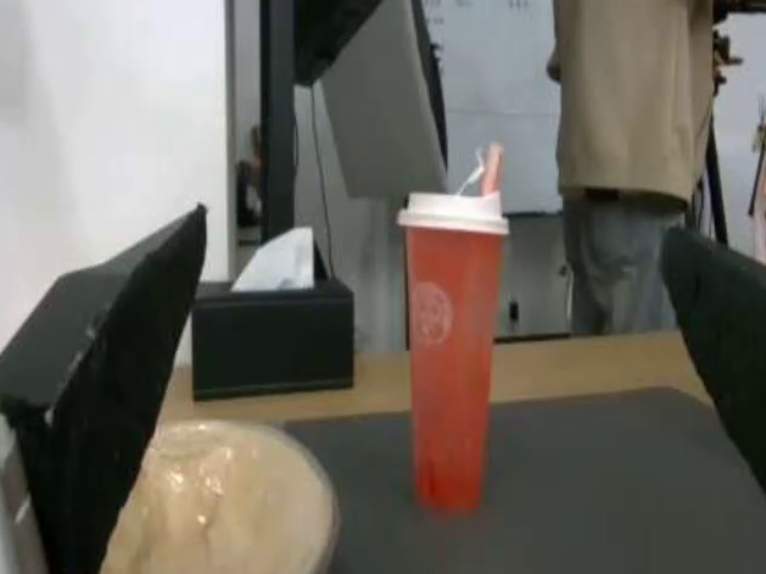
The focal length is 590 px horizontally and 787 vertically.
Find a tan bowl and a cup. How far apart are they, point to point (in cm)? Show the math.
Tan bowl: at (218, 535), depth: about 38.4 cm
Cup: at (453, 354), depth: about 45.3 cm
Offset across the image: about 18.1 cm
Depth offset = 45.3 - 38.4 = 6.9 cm
Distance = sqrt(offset across the image^2 + depth offset^2) = sqrt(18.1^2 + 6.9^2) = 19.4 cm
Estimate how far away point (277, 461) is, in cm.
39.7
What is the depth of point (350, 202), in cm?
293.3
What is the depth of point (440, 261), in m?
0.447
